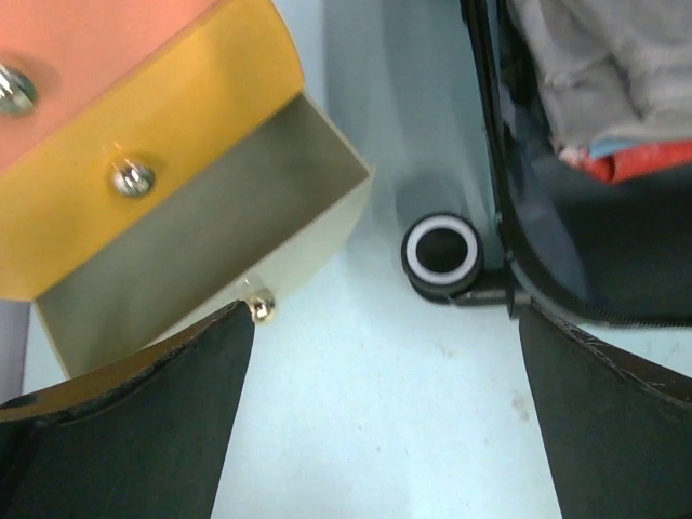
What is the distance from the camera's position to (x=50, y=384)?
1.281 feet

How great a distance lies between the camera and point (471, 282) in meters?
0.29

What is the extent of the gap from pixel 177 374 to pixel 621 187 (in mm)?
303

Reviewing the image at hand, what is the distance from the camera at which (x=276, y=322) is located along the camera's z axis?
361mm

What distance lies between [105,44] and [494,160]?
184mm

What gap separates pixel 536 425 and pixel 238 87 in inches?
11.07

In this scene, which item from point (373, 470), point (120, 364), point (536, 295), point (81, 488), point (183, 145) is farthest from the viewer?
point (373, 470)

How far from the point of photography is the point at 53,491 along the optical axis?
0.07 metres

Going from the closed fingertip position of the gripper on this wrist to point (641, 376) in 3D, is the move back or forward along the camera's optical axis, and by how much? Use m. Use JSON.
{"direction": "back", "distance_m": 0.067}

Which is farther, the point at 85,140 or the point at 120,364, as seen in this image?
the point at 85,140

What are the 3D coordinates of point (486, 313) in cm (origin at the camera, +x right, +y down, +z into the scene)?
(10.1, 3.8, 32.6)

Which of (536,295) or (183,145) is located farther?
(183,145)

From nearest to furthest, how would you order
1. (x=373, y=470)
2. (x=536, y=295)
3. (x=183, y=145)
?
(x=536, y=295) < (x=183, y=145) < (x=373, y=470)

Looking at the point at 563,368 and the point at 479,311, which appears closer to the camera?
the point at 563,368

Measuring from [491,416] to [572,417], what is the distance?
0.22 meters

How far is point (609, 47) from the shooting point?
0.805ft

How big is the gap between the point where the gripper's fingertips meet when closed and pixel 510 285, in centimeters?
16.5

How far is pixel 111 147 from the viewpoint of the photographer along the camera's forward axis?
244mm

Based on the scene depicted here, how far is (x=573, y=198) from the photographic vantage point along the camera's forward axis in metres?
0.30

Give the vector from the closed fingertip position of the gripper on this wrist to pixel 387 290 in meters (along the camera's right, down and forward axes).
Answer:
(0.020, 0.005, 0.199)

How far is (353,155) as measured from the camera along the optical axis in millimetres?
277

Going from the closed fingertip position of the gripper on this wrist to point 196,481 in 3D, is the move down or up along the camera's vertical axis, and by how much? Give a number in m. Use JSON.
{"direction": "down", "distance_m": 0.033}

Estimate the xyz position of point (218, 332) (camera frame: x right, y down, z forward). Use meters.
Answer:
(-0.033, 0.019, 0.125)

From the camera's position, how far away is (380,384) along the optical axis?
33.2 cm

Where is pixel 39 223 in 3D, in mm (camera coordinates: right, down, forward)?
(-157, -19, 253)

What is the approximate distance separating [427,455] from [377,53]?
32.6cm

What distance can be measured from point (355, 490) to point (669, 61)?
12.73 inches
